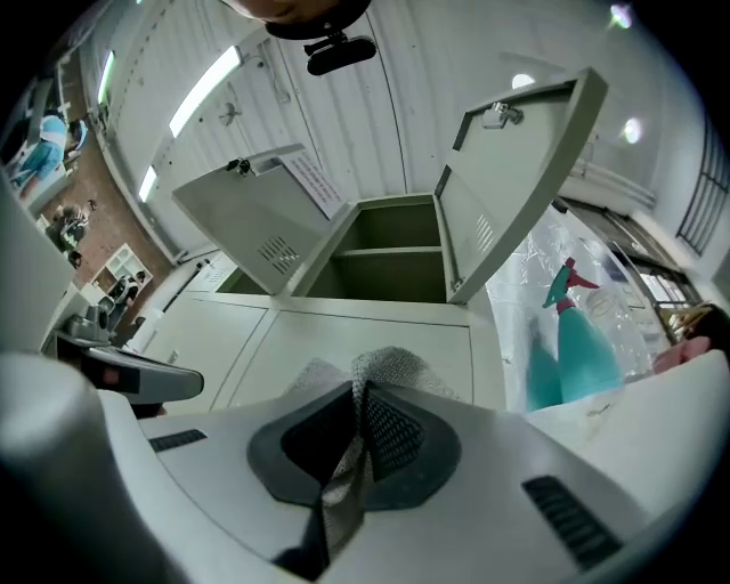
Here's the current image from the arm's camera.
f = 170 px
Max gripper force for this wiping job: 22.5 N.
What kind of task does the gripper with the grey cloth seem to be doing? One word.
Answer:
Cleaning
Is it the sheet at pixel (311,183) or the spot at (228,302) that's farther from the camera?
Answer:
the sheet at pixel (311,183)
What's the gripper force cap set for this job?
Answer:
The gripper force is capped at 22.5 N.
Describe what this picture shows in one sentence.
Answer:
A fisheye wrist view of a gripper holding a grey textured cloth in front of a pale metal cabinet with two doors swung open, with a teal spray bottle to the right and people in the background at left.
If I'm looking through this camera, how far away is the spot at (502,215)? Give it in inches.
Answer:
5.1 inches
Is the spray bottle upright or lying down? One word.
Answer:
Upright
